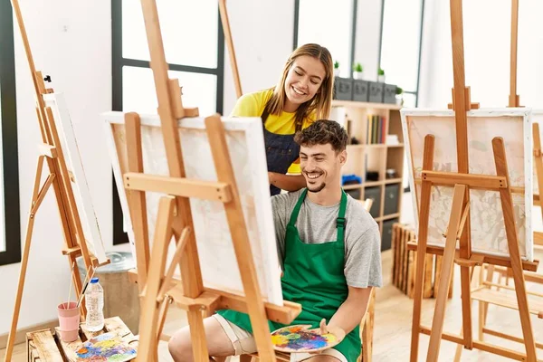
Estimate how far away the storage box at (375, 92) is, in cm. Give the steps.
Opposite edges: (376, 81), (376, 102)
Real size parallel to the image plane ≈ 19.1 cm
Size in the image = 102 − 81 = 21 px
Focal length ≈ 510 px
Depth = focal length × real size ÷ size in the image = 510 × 19.1 ÷ 21 = 463.9 cm
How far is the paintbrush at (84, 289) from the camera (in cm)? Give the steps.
Opposite edges: (92, 267), (77, 307)
Real size parallel to the image plane ≈ 16.0 cm
Size in the image = √((92 − 77)² + (307 − 267)²) = 43 px
Depth = focal length × real size ÷ size in the image = 510 × 16.0 ÷ 43 = 189.8 cm
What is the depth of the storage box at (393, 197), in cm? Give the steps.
Opposite edges: (393, 183), (391, 214)
Real size parallel to the image plane ≈ 29.4 cm
Size in the image = √((393 − 391)² + (214 − 183)²) = 31 px
Depth = focal length × real size ÷ size in the image = 510 × 29.4 ÷ 31 = 483.7 cm
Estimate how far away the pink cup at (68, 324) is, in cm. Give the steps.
Opposite edges: (68, 301), (69, 342)
Real size parallel to the image plane ≈ 15.3 cm
Size in the image = √((69 − 68)² + (342 − 301)²) = 41 px
Depth = focal length × real size ÷ size in the image = 510 × 15.3 ÷ 41 = 190.3 cm
